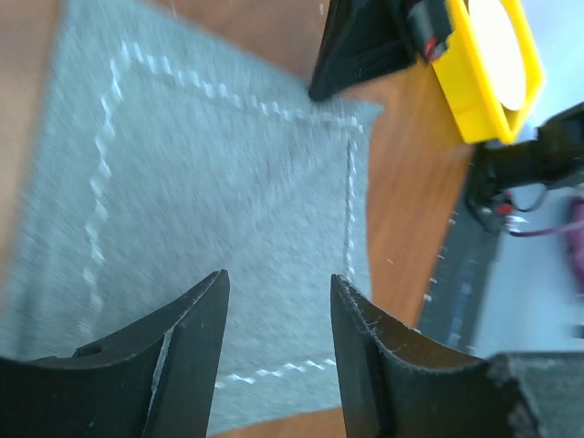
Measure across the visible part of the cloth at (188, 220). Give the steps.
Actual span ≈ 24.1 cm
Opposite edges: (28, 187), (366, 258)
Span in pixels = √((366 - 28)² + (258 - 187)²) = 345 px
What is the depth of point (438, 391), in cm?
4.6
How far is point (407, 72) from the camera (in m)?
0.425
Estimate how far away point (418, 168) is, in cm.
41.5
